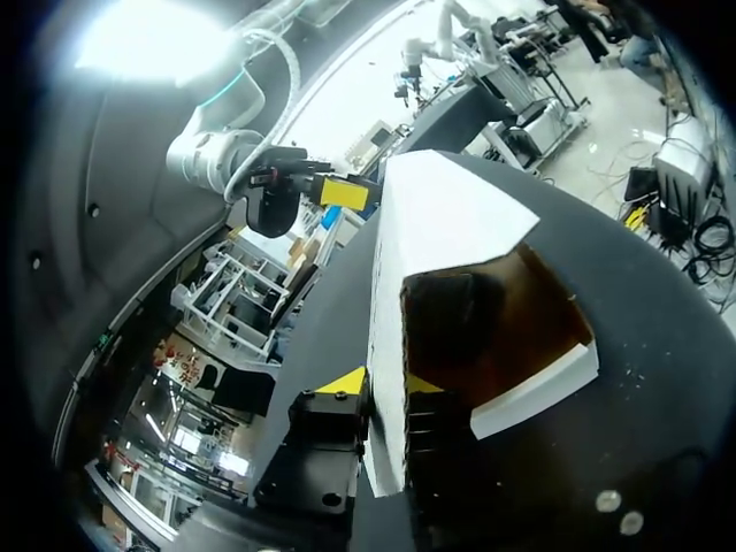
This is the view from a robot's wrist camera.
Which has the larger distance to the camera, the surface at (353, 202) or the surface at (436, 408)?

The surface at (353, 202).

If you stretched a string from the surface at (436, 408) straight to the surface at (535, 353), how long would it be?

9.6 cm.

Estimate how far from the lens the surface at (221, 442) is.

341.4 cm.

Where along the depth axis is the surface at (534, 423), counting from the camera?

9.9 cm.

